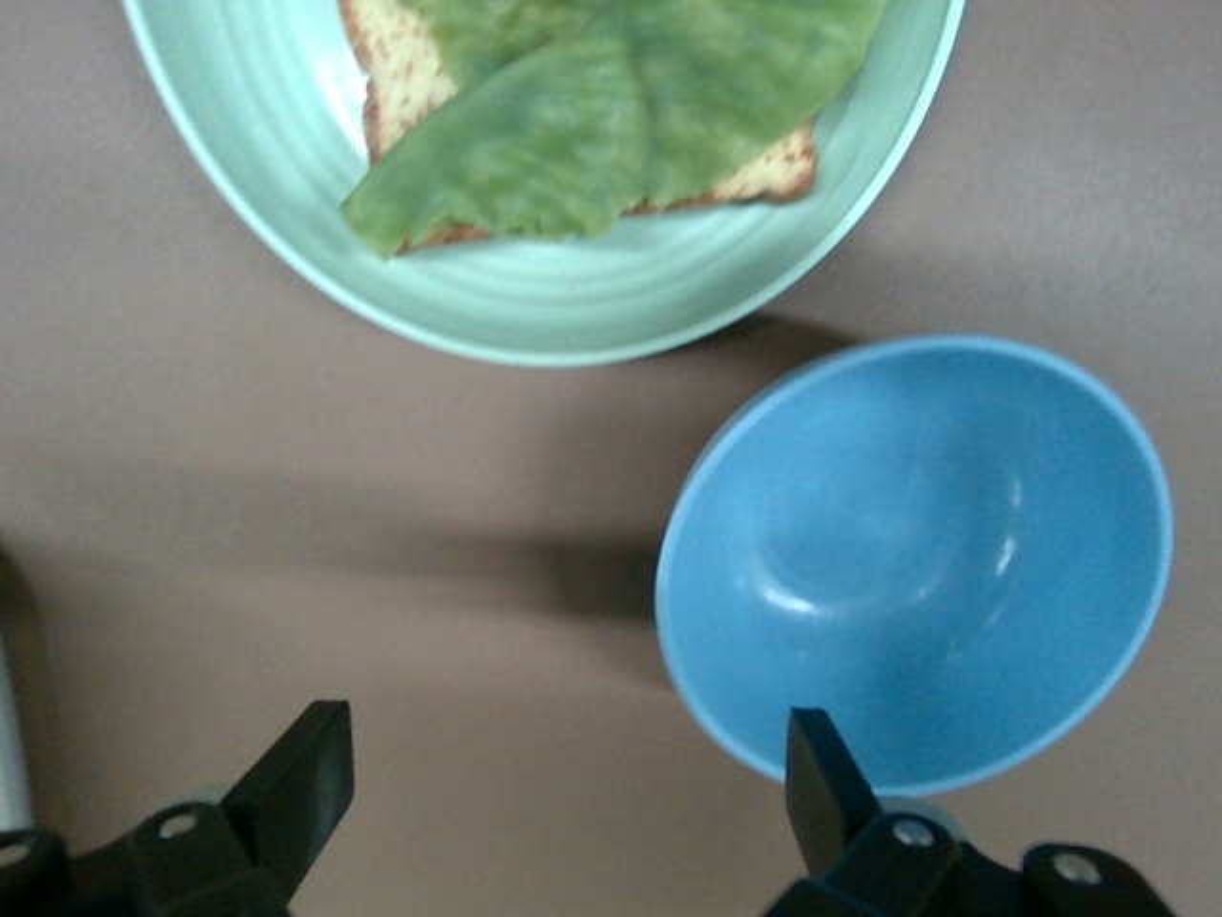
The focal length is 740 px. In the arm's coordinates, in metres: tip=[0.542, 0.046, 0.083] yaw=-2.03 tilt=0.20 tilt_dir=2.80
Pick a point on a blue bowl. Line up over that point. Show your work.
Blue bowl: at (919, 543)
Going straight down, the gripper lands at: (579, 574)
Error right in the picture: about 0.110 m
Error up in the picture: about 0.012 m
Picture right, in the arm's axes = (cos(yaw), sin(yaw)) = (cos(-2.03), sin(-2.03)) = (-0.443, -0.896)
Picture up, in the arm's axes = (-sin(yaw), cos(yaw)) = (0.896, -0.443)
Move = error right * picture right + error up * picture up = 0.110 * (-0.443, -0.896) + 0.012 * (0.896, -0.443) = (-0.038, -0.104) m
New position = tip + move = (0.542, 0.046) + (-0.038, -0.104) = (0.504, -0.058) m
Distance to move = sqrt((-0.038)^2 + (-0.104)^2) = 0.111 m
Lined up before moving (within 0.02 m)? 0.111 >= 0.02, so no
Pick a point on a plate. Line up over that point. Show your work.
Plate: at (260, 81)
Going straight down, the gripper lands at: (579, 574)
Error right in the picture: about -0.076 m
Error up in the picture: about 0.150 m
Picture right, in the arm's axes = (cos(yaw), sin(yaw)) = (cos(-2.03), sin(-2.03)) = (-0.443, -0.896)
Picture up, in the arm's axes = (-sin(yaw), cos(yaw)) = (0.896, -0.443)
Move = error right * picture right + error up * picture up = -0.076 * (-0.443, -0.896) + 0.150 * (0.896, -0.443) = (0.168, 0.002) m
New position = tip + move = (0.542, 0.046) + (0.168, 0.002) = (0.710, 0.048) m
Distance to move = sqrt(0.168^2 + 0.002^2) = 0.168 m
Lined up before moving (within 0.02 m)? 0.168 >= 0.02, so no
